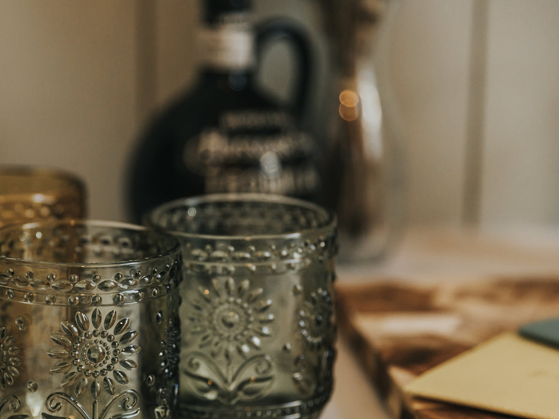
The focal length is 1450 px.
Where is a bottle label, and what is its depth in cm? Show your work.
Location: (255, 155)
Edge pixels: (184, 149), (313, 162)
Size in the image = √((313 - 184)² + (162 - 149)²) = 130 px
Physical size ≈ 7.6 cm
Depth = focal length · physical size / size in the image = 1450 · 7.6 / 130 = 84.8 cm
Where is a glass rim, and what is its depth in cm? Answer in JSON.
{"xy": [75, 223], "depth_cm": 64.4}
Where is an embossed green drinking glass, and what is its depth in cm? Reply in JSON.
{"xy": [76, 353], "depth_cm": 57.1}
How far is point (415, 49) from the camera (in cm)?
95.9
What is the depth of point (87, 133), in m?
0.982
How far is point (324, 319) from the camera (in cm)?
63.8
